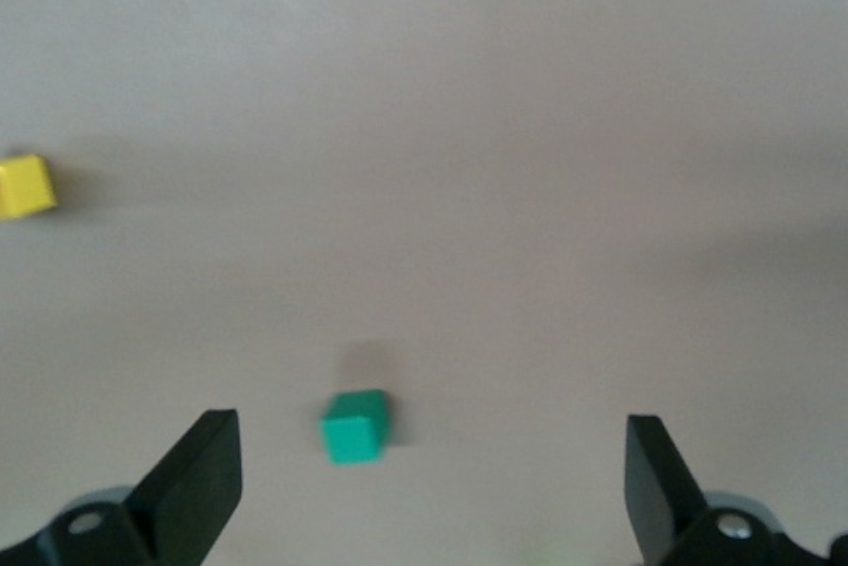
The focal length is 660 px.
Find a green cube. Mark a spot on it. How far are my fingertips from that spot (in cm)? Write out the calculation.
Where the fingertips would meet: at (440, 430), depth ≈ 16.4 cm
Green cube: at (356, 417), depth ≈ 59.4 cm
Ahead = object depth - fingertip depth = 59.4 - 16.4 = 43.0 cm
Right of the fingertips ≈ -10.5 cm
Down from the fingertips ≈ 14.5 cm
Total distance = √(ahead² + right² + down²) = √(43.0² + (-10.5)² + 14.5²) = 46.6 cm
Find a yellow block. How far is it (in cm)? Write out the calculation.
Pixel: (21, 192)
Edges: (0, 162), (11, 219)
Size in pixels = √((11 - 0)² + (219 - 162)²) = 58 px
Physical size ≈ 5.2 cm
Distance = focal length · physical size / size in pixels = 660 · 5.2 / 58 = 59.2 cm
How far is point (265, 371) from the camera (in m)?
0.656
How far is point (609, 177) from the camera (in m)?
0.579
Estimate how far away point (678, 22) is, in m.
0.543
